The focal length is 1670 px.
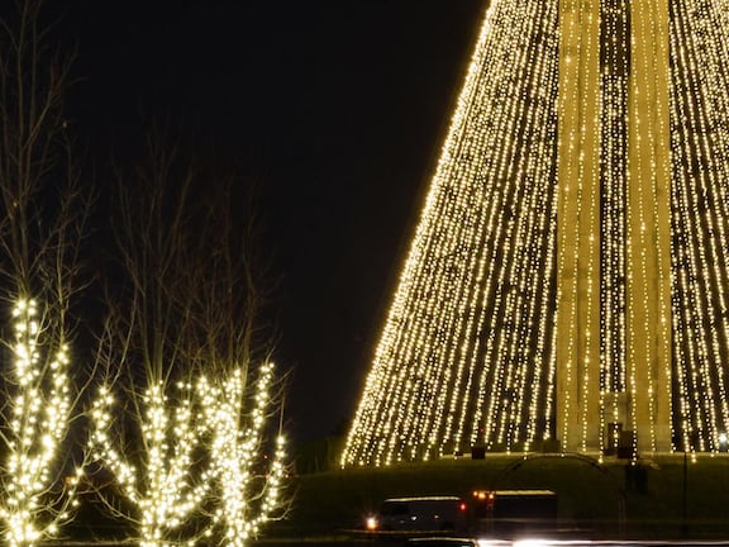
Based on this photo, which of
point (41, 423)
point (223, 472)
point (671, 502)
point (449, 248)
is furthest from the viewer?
point (671, 502)

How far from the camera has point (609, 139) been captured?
1693 inches

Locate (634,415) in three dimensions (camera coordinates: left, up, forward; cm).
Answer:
(-689, -366, 4239)

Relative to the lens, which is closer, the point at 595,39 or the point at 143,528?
the point at 143,528

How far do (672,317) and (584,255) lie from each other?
281 cm

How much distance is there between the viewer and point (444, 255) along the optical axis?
1248 inches

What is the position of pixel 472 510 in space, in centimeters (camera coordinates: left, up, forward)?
(-239, -522, 3690)

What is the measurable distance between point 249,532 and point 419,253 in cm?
1134

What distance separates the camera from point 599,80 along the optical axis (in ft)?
141

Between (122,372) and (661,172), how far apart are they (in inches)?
959

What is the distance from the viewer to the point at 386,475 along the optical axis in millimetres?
41833

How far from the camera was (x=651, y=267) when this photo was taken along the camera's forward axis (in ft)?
138

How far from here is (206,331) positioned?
824 inches

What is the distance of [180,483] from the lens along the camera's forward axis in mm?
17166

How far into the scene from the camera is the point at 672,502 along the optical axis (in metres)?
39.2

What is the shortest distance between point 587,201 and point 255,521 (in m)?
23.3

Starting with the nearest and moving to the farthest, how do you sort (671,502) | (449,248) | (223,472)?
(223,472), (449,248), (671,502)

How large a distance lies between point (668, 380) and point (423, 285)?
43.3 feet

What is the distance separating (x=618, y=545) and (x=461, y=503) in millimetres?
5822

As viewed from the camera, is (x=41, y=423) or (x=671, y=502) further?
(x=671, y=502)

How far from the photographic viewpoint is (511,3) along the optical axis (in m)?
32.7

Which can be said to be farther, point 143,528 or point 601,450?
point 601,450

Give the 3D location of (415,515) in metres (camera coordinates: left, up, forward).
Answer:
(-1.16, -5.38, 37.46)
